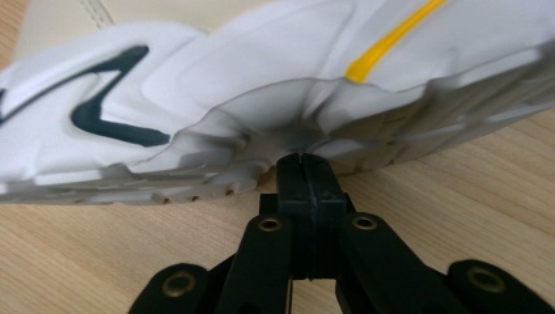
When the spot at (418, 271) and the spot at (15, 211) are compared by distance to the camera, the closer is the spot at (418, 271).
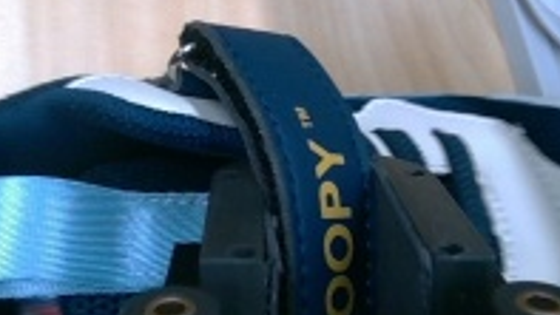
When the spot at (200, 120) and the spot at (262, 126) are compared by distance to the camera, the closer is the spot at (262, 126).
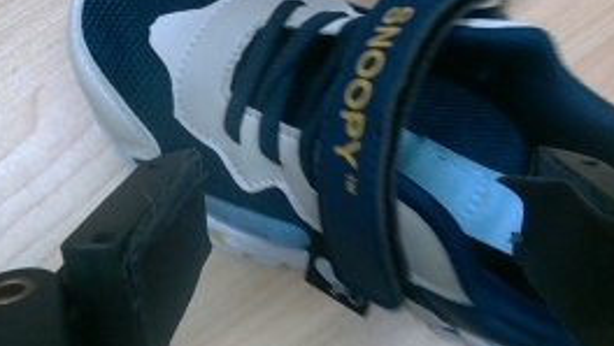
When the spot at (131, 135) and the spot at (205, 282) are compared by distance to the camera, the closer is the spot at (131, 135).
